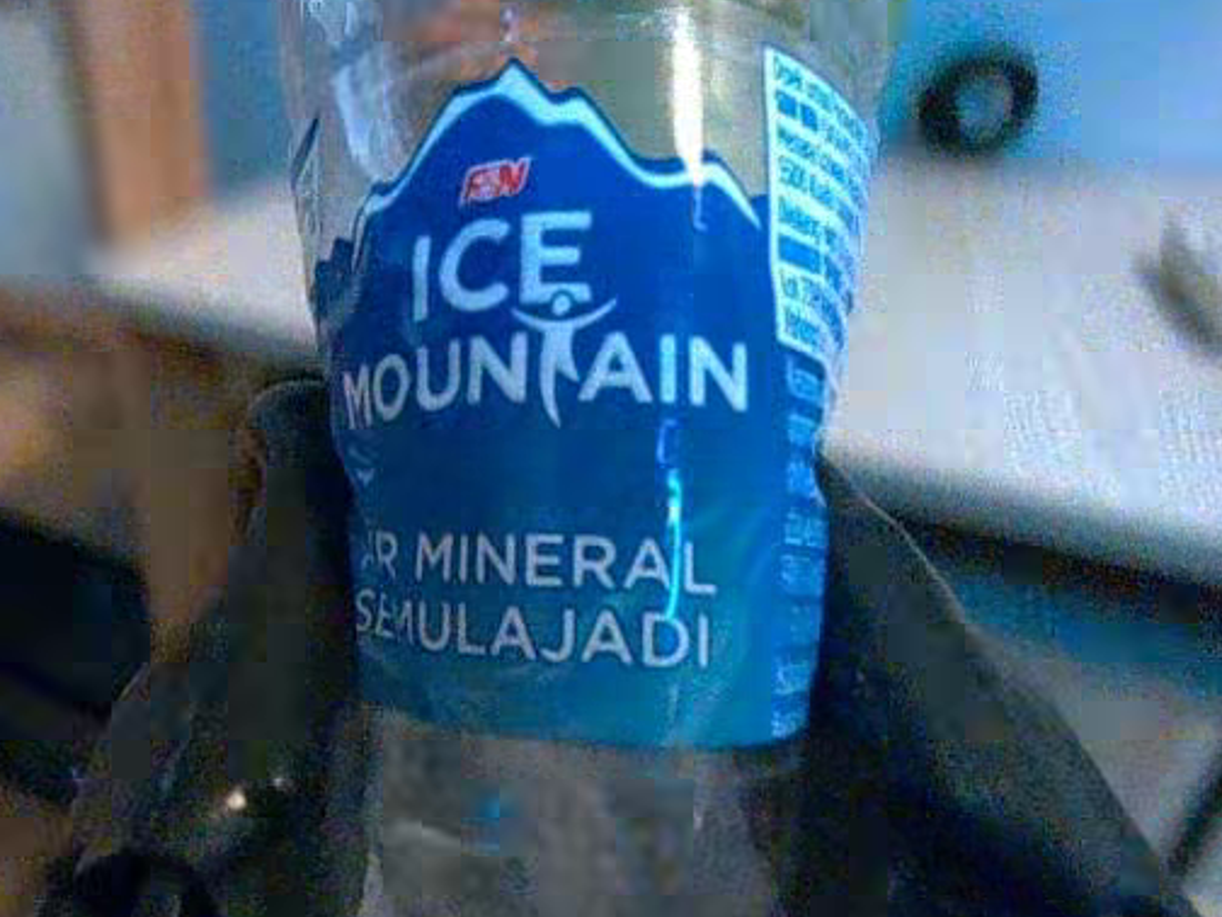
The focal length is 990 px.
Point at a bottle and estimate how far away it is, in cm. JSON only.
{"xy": [587, 32], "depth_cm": 6.3}
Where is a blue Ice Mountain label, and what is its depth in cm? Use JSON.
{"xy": [575, 391], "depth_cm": 5.8}
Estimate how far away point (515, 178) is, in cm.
6.1
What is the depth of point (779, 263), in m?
0.063
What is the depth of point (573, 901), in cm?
6.0
